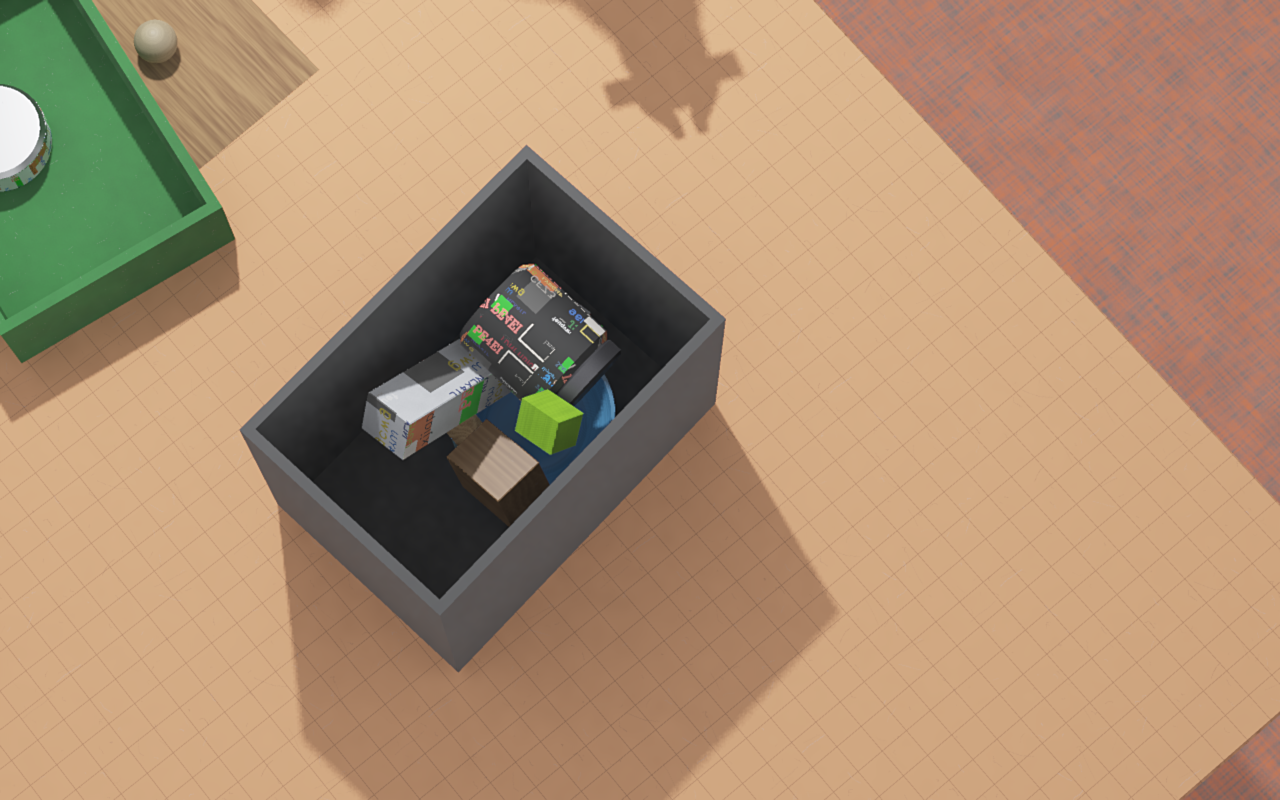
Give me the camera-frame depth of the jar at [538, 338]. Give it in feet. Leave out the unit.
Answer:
6.4
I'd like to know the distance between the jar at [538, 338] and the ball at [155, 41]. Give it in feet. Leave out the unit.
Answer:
1.5
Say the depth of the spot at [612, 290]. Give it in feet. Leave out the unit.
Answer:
6.8
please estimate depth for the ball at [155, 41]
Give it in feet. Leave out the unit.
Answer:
7.1
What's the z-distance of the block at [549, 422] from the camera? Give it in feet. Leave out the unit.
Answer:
6.3
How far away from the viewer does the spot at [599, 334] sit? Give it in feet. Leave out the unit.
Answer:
6.5
